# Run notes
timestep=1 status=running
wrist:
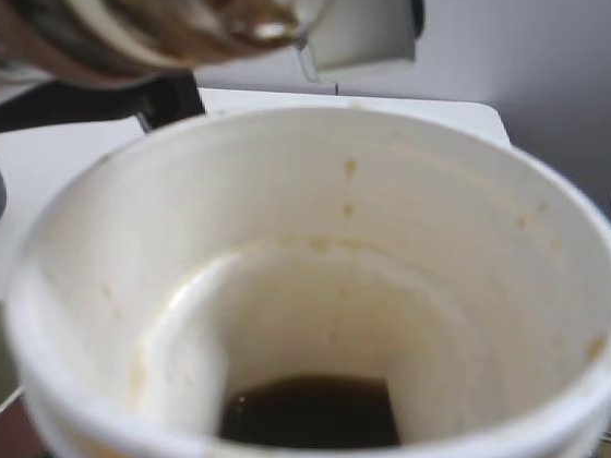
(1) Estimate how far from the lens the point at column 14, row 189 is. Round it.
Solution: About 46 cm.
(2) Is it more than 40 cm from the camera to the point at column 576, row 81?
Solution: yes
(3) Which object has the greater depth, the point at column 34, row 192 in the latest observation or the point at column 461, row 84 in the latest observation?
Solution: Looks like the point at column 461, row 84 in the latest observation.
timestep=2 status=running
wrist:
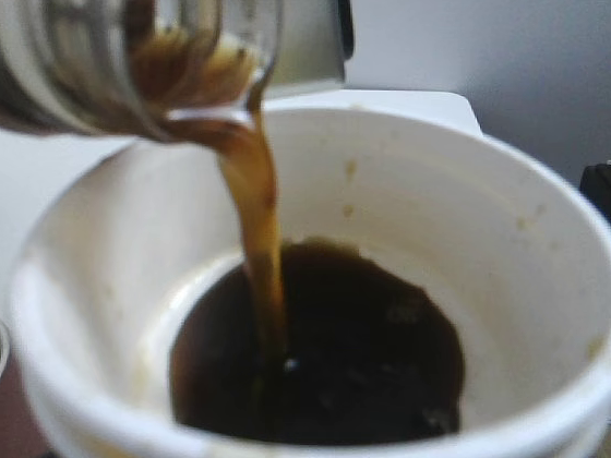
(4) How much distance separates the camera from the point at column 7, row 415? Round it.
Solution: Somewhere near 19 cm.
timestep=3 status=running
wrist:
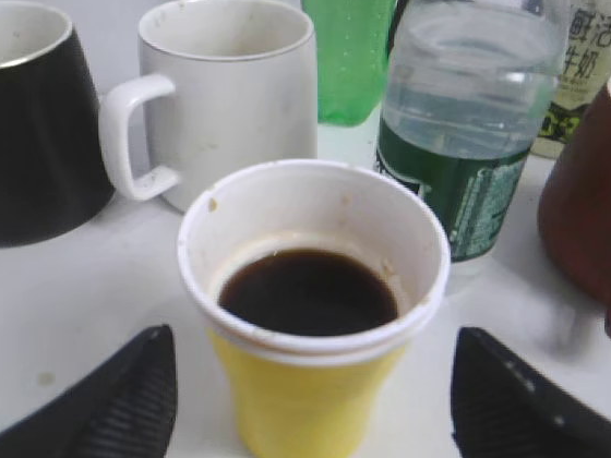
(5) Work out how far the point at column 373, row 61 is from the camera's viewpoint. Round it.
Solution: The camera is 33 cm from the point at column 373, row 61.
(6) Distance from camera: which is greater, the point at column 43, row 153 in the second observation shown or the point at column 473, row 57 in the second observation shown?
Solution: That's the point at column 473, row 57 in the second observation shown.
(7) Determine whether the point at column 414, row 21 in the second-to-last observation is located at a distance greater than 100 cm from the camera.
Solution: no
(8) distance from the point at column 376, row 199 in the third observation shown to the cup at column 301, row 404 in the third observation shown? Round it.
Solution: I'd say 6 cm.
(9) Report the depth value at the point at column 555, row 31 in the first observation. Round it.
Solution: Somewhere near 60 cm.
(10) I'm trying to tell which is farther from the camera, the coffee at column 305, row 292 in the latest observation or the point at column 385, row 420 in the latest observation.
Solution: The point at column 385, row 420 in the latest observation is deeper.
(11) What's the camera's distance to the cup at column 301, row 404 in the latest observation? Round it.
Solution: Looks like 14 cm.
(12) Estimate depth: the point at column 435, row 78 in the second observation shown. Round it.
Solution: Its depth is about 65 cm.
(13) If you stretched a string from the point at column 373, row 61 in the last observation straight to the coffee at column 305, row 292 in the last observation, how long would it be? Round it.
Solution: Looks like 22 cm.
